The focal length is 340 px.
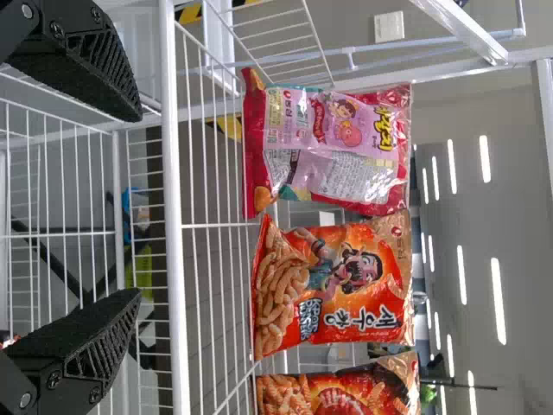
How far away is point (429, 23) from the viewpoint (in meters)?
1.375
